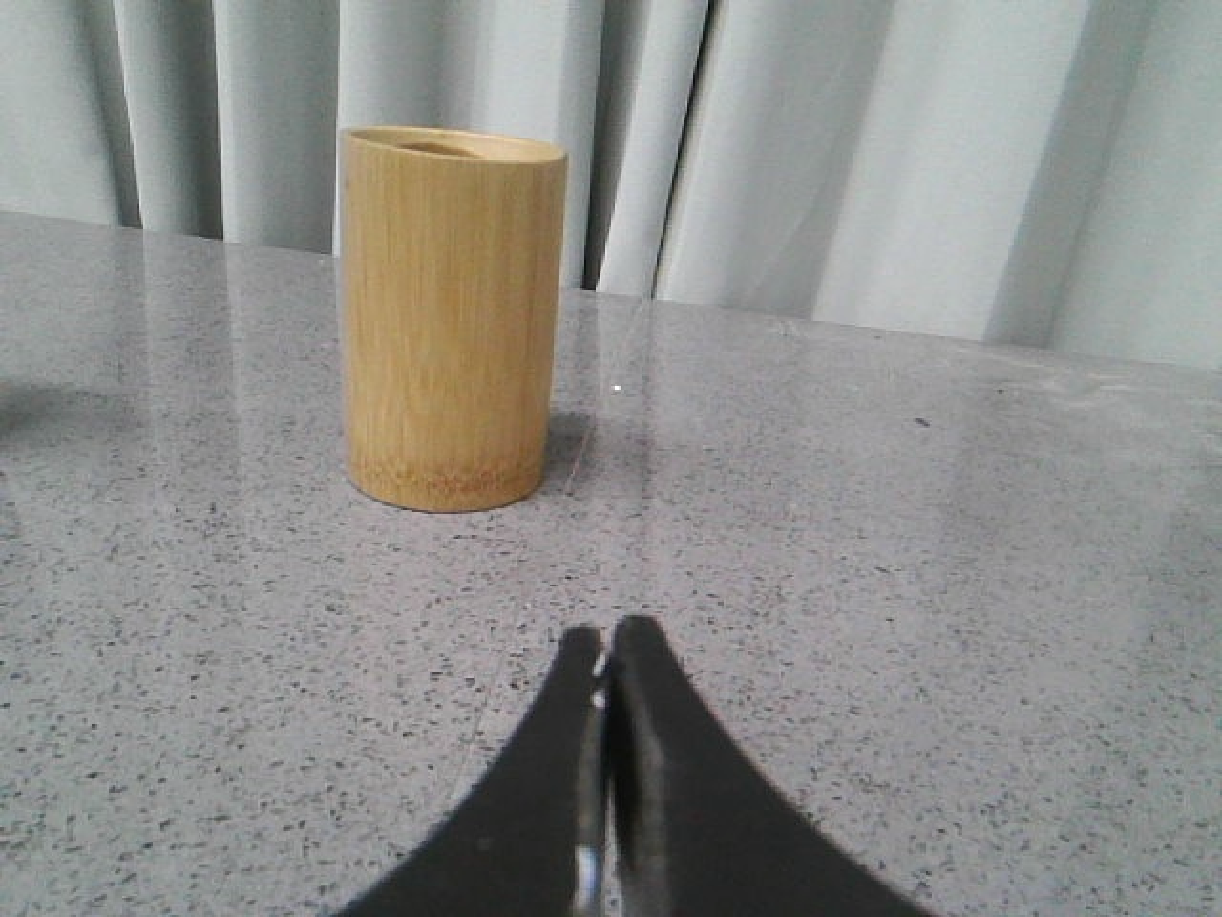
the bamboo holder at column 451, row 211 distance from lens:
30 centimeters.
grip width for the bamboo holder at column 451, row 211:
7 centimeters.
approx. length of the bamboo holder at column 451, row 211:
15 centimeters.
